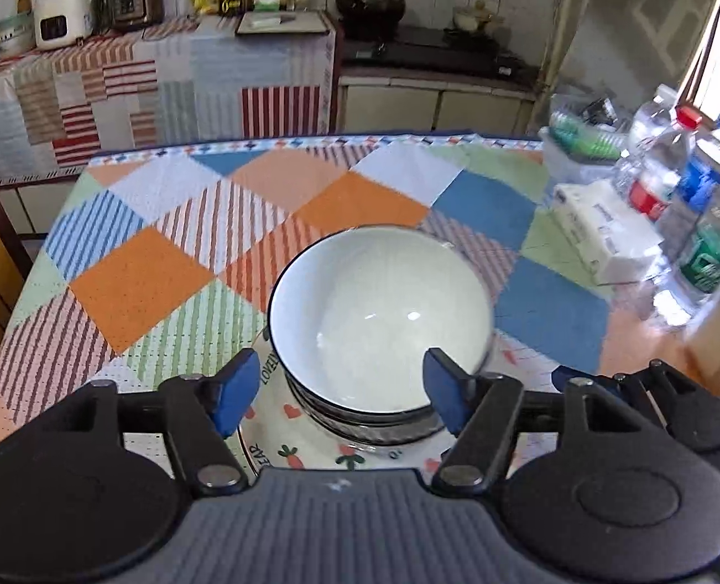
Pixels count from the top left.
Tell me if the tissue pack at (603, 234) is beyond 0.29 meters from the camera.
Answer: Yes.
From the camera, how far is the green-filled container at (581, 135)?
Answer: 0.487 meters.
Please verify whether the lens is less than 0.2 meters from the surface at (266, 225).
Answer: No.
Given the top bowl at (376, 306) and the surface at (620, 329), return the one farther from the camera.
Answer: The surface at (620, 329).
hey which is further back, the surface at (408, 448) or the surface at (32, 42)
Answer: The surface at (32, 42).
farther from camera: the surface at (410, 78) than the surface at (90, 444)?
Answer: Yes.
